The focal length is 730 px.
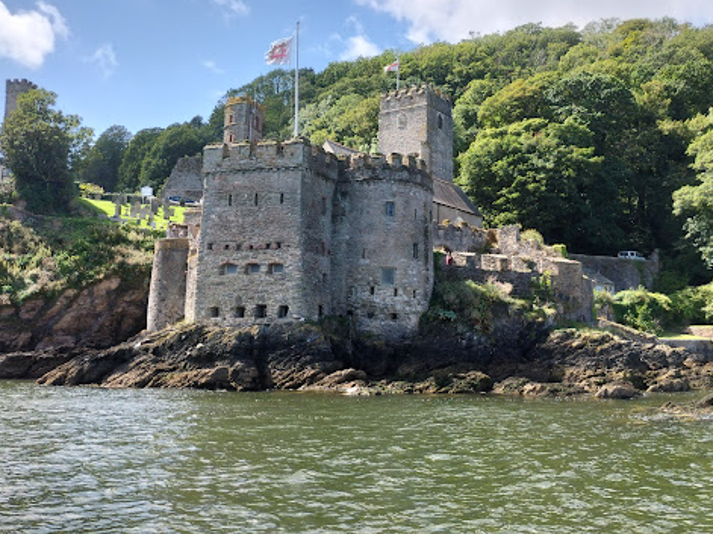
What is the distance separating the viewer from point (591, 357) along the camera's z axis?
1418 inches

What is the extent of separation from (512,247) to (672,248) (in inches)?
687

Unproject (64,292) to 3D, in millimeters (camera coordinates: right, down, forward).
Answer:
(-17293, 1517, 43675)

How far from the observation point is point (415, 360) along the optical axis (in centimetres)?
3678

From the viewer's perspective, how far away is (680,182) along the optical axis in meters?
58.6

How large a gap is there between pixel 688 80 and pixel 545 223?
26574 millimetres

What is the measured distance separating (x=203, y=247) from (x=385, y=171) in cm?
1079

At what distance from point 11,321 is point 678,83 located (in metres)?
61.6

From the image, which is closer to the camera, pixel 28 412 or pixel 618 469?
pixel 618 469

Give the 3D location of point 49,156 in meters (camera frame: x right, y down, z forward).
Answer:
(-22.42, -8.08, 53.72)

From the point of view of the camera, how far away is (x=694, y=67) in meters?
71.4

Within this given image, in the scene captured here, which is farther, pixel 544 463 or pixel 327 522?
pixel 544 463

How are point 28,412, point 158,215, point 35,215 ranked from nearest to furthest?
point 28,412 < point 35,215 < point 158,215

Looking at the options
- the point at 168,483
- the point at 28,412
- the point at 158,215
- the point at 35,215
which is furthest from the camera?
the point at 158,215

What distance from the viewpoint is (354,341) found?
127 feet

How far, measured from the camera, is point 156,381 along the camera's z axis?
112 feet

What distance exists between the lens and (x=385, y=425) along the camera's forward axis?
21539mm

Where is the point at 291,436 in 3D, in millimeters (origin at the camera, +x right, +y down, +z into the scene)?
(-1710, 4460, 19373)

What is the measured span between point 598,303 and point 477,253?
8.14 meters

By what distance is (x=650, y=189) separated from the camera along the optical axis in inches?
2413

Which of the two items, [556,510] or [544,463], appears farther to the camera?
[544,463]

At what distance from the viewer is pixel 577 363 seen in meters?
35.9

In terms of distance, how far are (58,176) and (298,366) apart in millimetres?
29621
